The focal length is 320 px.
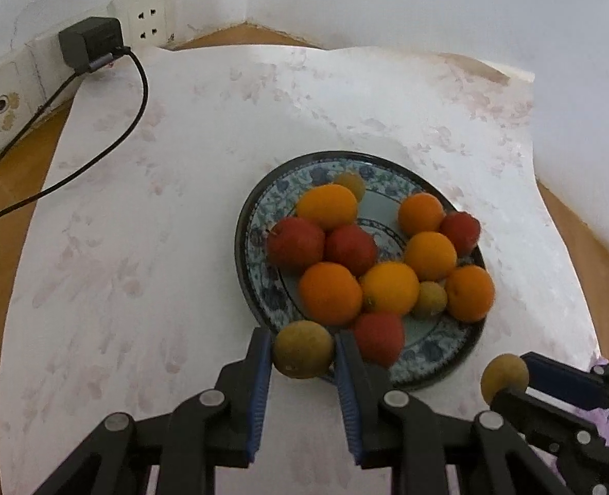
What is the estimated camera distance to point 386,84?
342mm

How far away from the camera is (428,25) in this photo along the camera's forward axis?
292mm

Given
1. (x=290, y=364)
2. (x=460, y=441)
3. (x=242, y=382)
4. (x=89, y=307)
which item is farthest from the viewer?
(x=89, y=307)

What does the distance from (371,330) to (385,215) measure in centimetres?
10.9

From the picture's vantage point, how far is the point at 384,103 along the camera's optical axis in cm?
33.0

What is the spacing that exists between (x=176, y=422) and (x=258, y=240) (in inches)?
5.25

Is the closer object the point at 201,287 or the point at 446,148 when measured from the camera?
the point at 201,287

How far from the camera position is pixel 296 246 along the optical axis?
16.8 cm

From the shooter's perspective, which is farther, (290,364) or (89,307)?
(89,307)

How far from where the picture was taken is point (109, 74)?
0.232 m

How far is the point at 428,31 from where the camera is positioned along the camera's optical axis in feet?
0.976

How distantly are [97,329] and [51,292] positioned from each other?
46 millimetres

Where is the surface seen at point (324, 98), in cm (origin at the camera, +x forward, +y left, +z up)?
(30.7, -2.1, 15.8)

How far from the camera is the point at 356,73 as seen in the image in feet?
1.121

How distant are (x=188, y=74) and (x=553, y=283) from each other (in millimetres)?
421

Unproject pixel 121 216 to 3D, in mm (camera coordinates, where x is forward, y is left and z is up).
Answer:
(190, 126, 22)

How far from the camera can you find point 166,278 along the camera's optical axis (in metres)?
0.175

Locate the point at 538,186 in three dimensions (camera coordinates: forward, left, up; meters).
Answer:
(0.334, -0.315, 0.085)

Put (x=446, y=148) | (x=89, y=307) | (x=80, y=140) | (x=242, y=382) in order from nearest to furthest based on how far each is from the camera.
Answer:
1. (x=242, y=382)
2. (x=89, y=307)
3. (x=80, y=140)
4. (x=446, y=148)

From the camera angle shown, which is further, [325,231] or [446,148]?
[446,148]

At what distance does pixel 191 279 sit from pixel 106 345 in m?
0.066

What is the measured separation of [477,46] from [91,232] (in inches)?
16.85

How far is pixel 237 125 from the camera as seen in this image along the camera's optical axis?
0.256m
